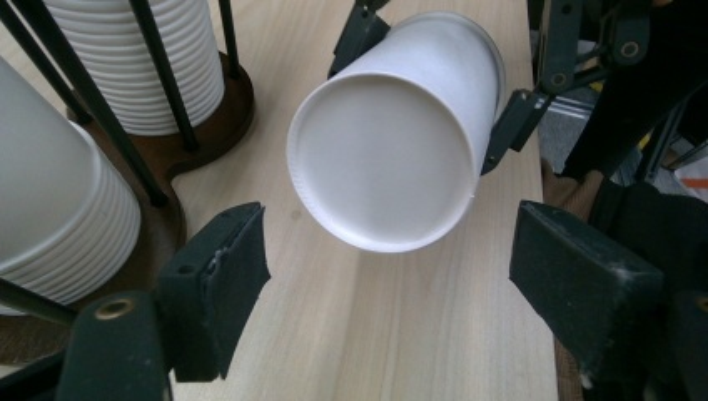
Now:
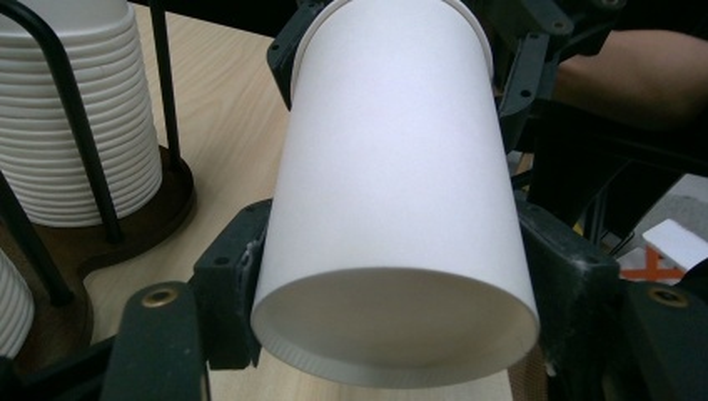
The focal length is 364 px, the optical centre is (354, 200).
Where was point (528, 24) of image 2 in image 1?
out of view
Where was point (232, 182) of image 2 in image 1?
[289, 89]
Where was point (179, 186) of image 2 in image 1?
[240, 93]
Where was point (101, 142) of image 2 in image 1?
[172, 55]
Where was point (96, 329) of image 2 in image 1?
[188, 226]
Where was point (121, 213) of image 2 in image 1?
[194, 122]
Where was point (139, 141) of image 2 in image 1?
[203, 51]
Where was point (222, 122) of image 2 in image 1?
[274, 21]
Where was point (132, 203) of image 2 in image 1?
[202, 112]
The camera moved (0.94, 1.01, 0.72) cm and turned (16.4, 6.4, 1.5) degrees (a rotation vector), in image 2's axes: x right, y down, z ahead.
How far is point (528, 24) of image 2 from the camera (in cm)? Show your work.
Same point in image 1: out of view, so can't triangulate
Estimated depth ≈ 13.1 cm
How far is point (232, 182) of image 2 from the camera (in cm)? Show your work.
Same point in image 1: (289, 89)
Lens distortion: small
Without the rotation = (289, 89) rotated by (-16.4, -6.4, -1.5) degrees = (248, 197)
Parallax in x = 248 − 232 = 16 px
Pixels from centre = 248 − 354 = -106 px
Depth = (focal length × move right − pixels from centre × move ahead) ÷ parallax = (364 × 0.94 − (-106) × 0.72) ÷ 16 = (342.16 − (-76.32)) ÷ 16 = 418.48 ÷ 16 = 26.2 cm
